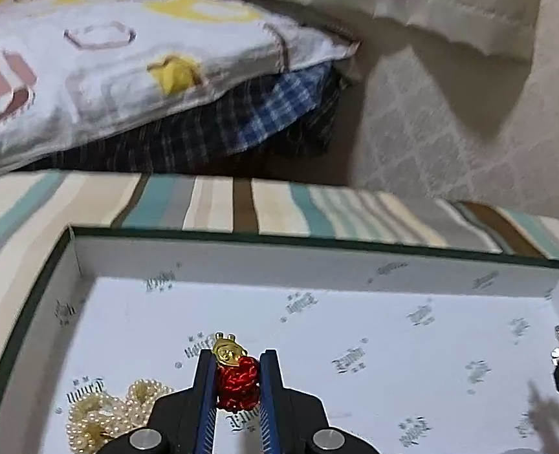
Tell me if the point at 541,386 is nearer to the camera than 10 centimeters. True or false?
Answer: False
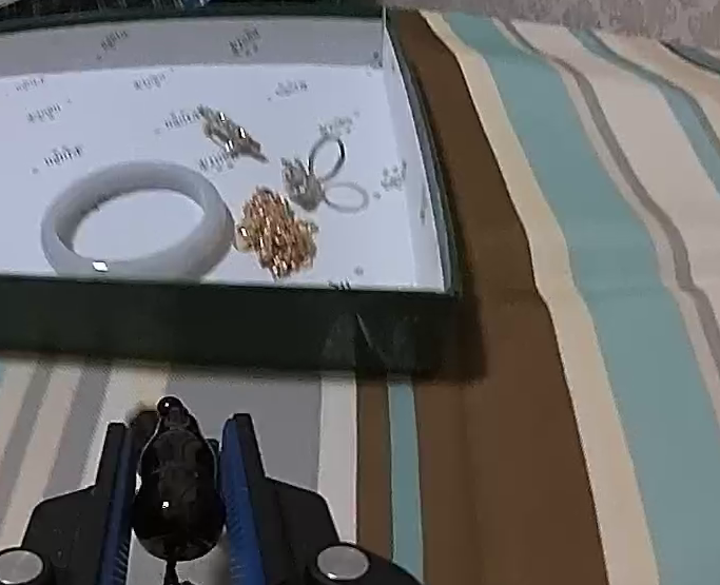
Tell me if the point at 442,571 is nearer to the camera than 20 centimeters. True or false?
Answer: True
